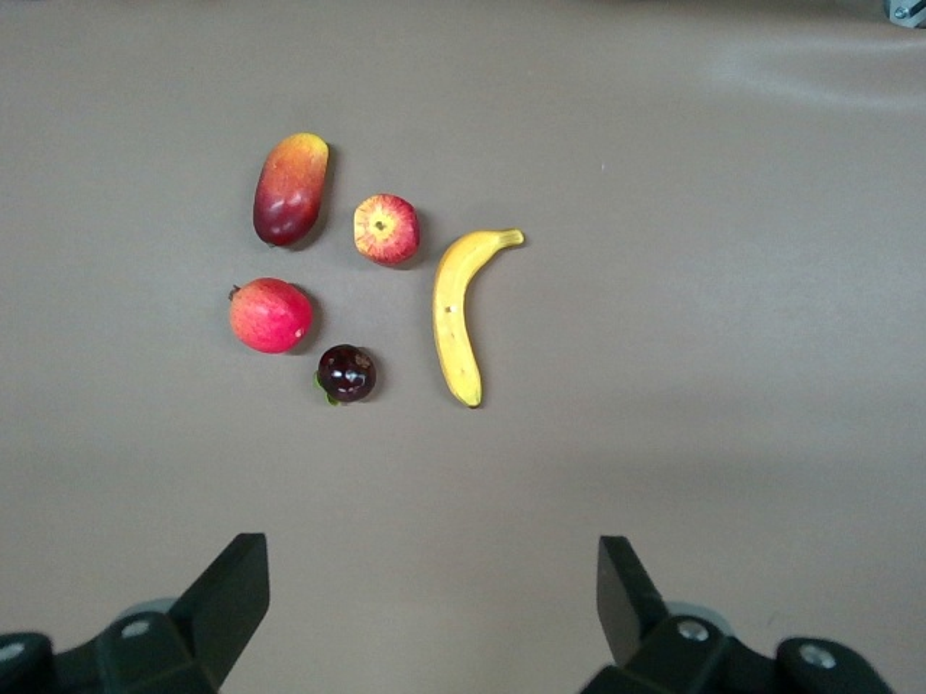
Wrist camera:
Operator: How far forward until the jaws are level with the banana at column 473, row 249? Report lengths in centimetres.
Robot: approx. 42.6 centimetres
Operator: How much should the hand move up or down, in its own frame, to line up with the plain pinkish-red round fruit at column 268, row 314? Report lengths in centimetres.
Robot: up: 6.6 centimetres
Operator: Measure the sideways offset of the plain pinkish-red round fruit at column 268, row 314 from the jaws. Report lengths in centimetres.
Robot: left: 18.8 centimetres
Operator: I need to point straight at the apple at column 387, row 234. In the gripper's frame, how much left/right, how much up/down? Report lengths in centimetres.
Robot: left: 7.0 centimetres, up: 14.4 centimetres
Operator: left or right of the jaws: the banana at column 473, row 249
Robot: right
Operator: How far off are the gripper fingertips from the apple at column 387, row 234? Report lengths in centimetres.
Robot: approx. 43.1 centimetres
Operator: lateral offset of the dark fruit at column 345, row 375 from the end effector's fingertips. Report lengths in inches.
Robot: left: 4.5 inches
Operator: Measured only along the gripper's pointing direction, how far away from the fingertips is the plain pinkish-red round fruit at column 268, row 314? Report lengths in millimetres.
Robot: approx. 398 millimetres
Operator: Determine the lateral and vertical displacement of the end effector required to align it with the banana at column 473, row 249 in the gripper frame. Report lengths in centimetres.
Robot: right: 1.6 centimetres, up: 13.2 centimetres
